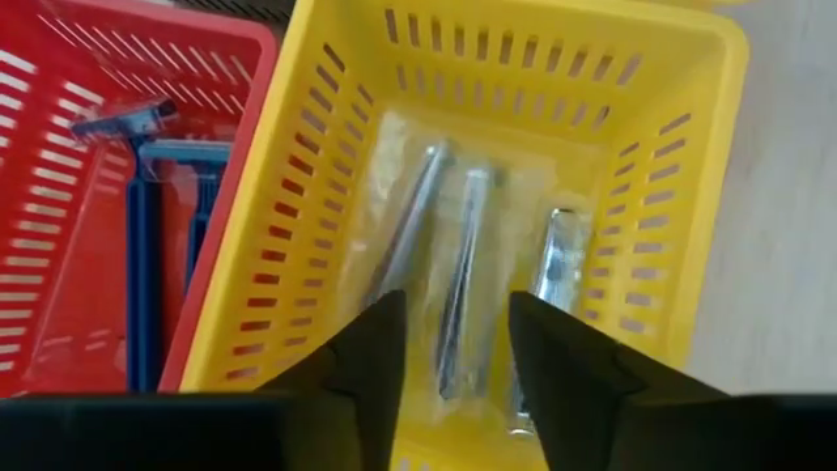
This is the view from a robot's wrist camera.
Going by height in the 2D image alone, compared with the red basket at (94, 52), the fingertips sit lower.
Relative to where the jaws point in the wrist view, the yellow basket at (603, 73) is 0.06 meters up.
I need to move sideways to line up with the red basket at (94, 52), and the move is 0.12 meters left.
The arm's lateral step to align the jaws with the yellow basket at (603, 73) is 0.04 meters right.
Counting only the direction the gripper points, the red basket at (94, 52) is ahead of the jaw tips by 0.06 meters.
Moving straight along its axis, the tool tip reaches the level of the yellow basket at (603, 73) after 0.03 meters.
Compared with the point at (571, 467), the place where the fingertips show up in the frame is higher.
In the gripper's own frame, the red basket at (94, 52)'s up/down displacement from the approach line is 0.07 meters up.
